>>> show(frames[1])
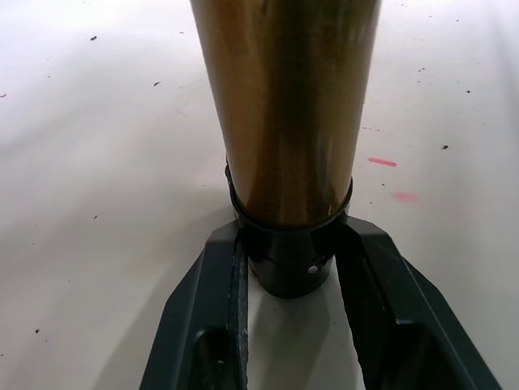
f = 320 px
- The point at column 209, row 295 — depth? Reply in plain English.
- The range from the camera to the point at column 209, row 295 is 6.2 cm.
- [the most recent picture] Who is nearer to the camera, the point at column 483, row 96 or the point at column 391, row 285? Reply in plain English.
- Comparing the point at column 483, row 96 and the point at column 391, row 285, the smaller distance from the camera belongs to the point at column 391, row 285.
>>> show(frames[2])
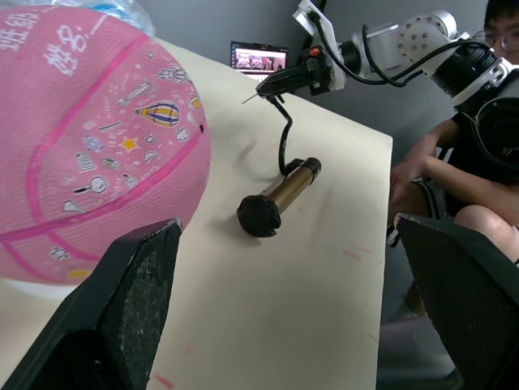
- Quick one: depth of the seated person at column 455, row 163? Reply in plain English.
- The estimated depth of the seated person at column 455, row 163 from the camera is 98.0 cm.
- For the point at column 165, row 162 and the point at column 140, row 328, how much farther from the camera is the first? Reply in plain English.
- The depth gap between the point at column 140, row 328 and the farther point at column 165, row 162 is 11.5 cm.
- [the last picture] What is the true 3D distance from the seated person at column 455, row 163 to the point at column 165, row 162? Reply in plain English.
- The Euclidean distance from the seated person at column 455, row 163 to the point at column 165, row 162 measures 104.0 cm.
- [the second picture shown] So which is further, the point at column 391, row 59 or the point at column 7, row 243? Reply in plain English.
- Depth comparison of the point at column 391, row 59 and the point at column 7, row 243: the farther is the point at column 391, row 59.
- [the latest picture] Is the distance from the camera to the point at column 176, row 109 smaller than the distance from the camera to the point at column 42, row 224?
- no
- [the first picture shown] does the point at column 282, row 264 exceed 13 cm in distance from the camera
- no
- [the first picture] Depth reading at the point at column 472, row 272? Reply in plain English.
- As far as I can tell, the point at column 472, row 272 is 9.8 cm from the camera.
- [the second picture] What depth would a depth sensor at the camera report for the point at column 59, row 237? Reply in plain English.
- As far as I can tell, the point at column 59, row 237 is 15.4 cm from the camera.
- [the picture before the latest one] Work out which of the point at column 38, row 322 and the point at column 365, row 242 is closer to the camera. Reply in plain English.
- Depth-wise, of the point at column 38, row 322 and the point at column 365, row 242, the nearer is the point at column 365, row 242.
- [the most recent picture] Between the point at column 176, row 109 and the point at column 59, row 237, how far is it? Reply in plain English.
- The real-world distance between the point at column 59, row 237 and the point at column 176, row 109 is approximately 9.6 cm.
